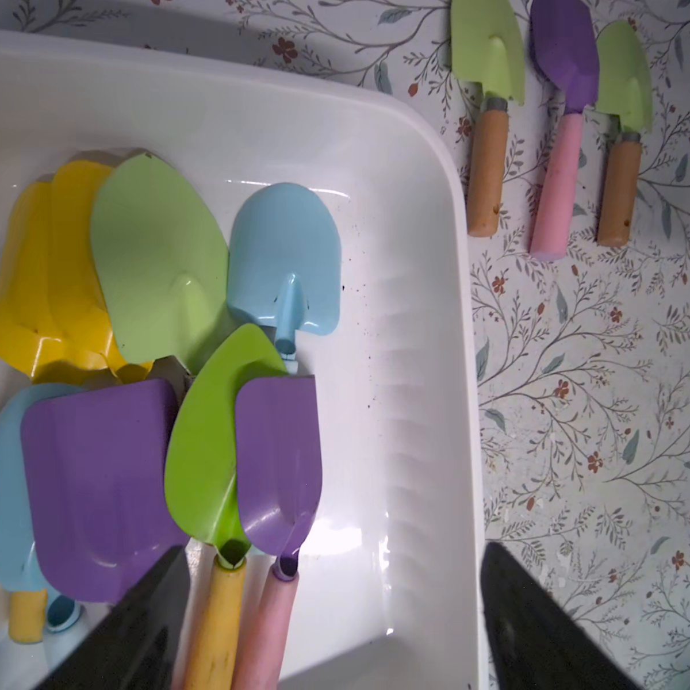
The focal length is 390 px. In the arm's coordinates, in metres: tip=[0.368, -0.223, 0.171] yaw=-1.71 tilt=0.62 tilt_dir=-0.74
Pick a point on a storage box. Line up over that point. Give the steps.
Storage box: at (439, 179)
Going straight down, the gripper lands at: (257, 461)
Offset right in the picture ≈ 0.089 m
Offset up in the picture ≈ 0.133 m
Picture right, in the arm's axes = (cos(yaw), sin(yaw)) = (cos(-1.71), sin(-1.71)) = (-0.139, -0.990)
Picture up, in the arm's axes = (-sin(yaw), cos(yaw)) = (0.990, -0.139)
Move = offset right × picture right + offset up × picture up = 0.089 × (-0.139, -0.990) + 0.133 × (0.990, -0.139) = (0.119, -0.107) m
New position = tip + move = (0.368, -0.223) + (0.119, -0.107) = (0.487, -0.330) m
Distance to move = √(0.119² + (-0.107)²) = 0.160 m
Lined up to begin with (within 0.02 m)? 0.160 ≥ 0.02, so no
